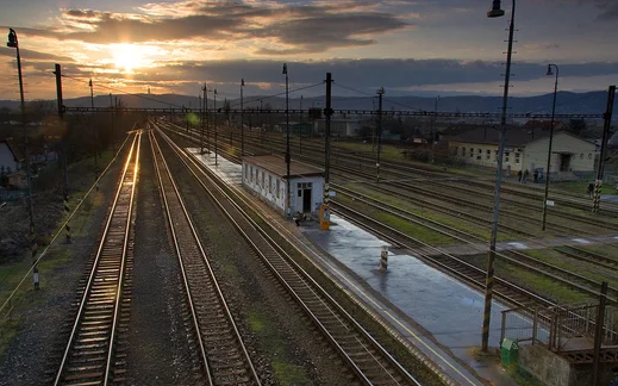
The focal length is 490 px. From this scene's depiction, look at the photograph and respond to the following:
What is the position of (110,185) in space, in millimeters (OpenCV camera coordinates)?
(-18135, -698, 44444)

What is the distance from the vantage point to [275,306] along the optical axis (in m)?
16.3

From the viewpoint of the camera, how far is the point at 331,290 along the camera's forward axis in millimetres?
17955

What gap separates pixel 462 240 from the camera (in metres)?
25.5

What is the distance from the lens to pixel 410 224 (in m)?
29.4

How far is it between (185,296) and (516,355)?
35.2 feet

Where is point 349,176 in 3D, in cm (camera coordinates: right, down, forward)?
(423, -167, 5127)

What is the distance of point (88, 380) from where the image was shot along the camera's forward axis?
11.6m

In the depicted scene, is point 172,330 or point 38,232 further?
point 38,232

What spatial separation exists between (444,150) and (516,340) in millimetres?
60913

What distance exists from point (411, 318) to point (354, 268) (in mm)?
5418

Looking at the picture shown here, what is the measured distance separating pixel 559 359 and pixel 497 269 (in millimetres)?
10036

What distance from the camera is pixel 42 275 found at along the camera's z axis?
63.7ft

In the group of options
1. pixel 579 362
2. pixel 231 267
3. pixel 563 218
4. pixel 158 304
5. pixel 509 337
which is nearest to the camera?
pixel 579 362

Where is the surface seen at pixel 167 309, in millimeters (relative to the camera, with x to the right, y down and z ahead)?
(-4692, 3846, 16093)

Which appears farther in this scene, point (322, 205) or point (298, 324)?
point (322, 205)

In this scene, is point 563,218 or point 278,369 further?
point 563,218

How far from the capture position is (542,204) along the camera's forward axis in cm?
3750

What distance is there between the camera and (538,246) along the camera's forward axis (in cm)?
2489

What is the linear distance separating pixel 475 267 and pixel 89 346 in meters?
15.1

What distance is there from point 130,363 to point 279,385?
4.03 m

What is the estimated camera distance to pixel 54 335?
14043mm

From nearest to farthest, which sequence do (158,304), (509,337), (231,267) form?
1. (509,337)
2. (158,304)
3. (231,267)
